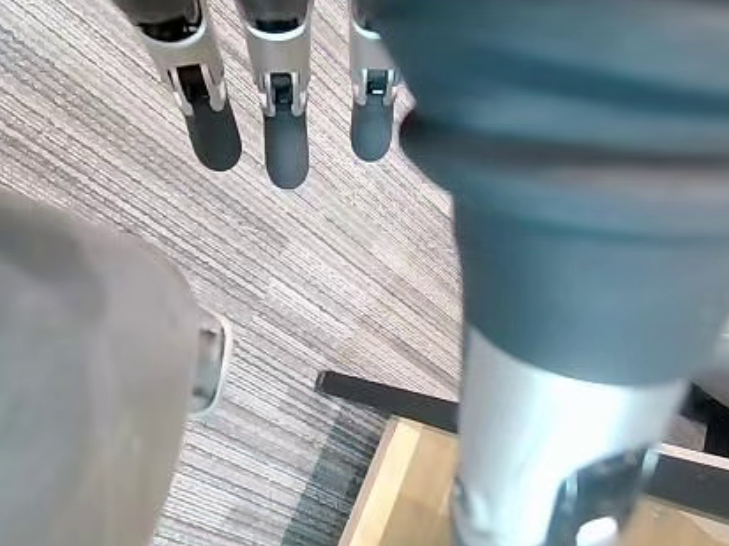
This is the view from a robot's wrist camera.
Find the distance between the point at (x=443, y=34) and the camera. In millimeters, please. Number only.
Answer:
47
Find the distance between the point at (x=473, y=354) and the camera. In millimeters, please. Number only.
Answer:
70
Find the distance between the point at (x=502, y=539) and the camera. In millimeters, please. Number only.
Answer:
80
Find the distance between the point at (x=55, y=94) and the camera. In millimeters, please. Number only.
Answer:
411
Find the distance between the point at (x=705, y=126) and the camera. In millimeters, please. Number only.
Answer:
48
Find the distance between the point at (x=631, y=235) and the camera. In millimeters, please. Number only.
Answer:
52
